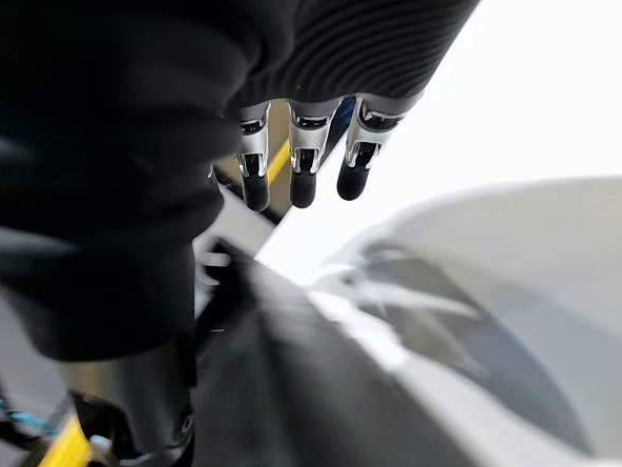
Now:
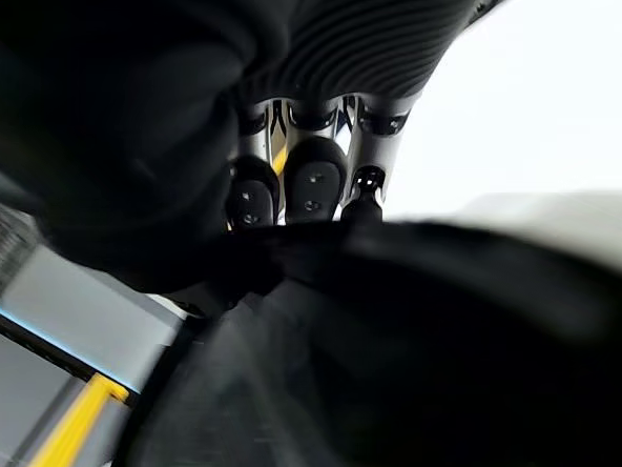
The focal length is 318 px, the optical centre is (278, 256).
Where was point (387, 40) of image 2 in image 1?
on the gripper
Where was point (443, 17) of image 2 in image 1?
on the gripper
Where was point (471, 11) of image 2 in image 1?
on the gripper
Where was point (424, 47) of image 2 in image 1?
on the gripper
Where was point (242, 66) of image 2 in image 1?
on the gripper
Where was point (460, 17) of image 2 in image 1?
on the gripper
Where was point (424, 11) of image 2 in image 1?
on the gripper
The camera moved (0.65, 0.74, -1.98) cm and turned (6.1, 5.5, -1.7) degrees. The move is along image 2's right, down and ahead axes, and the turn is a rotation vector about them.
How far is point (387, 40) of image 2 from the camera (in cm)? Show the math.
In image 1: it moves with the camera, so can't triangulate
Depth ≈ 6.4 cm
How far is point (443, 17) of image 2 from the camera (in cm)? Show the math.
In image 1: it moves with the camera, so can't triangulate
Depth ≈ 6.3 cm
